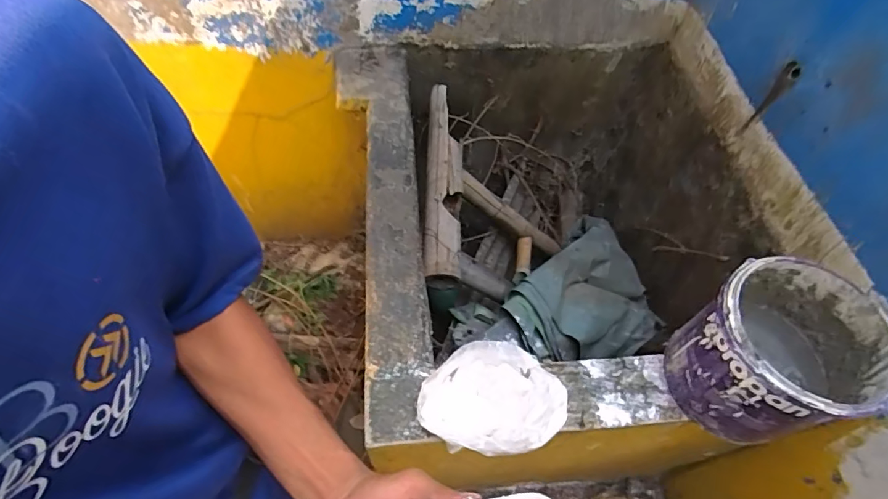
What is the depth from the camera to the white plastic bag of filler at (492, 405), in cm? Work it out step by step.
Opposite edges: (416, 401), (567, 400)
Physical span across the line of sight: about 19.5 cm
Span in the image = sqrt((567 - 416)^2 + (401 - 400)^2) = 151 px
Focal length: about 480 px
Depth = focal length * physical span / span in the image = 480 * 19.5 / 151 = 62.0 cm
